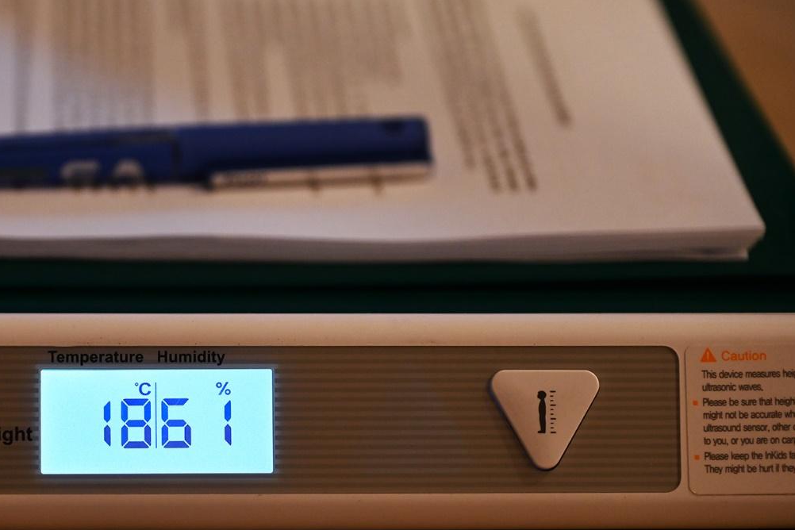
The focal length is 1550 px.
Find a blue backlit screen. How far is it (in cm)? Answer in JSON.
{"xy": [156, 420], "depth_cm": 29.5}
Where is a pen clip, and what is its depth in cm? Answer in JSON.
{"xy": [318, 175], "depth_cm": 33.0}
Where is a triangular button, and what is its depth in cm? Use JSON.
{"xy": [545, 408], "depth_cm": 29.6}
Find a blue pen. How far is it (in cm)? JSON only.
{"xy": [140, 158], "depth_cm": 32.7}
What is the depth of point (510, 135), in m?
0.339
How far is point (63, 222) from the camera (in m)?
0.316
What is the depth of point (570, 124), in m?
0.342
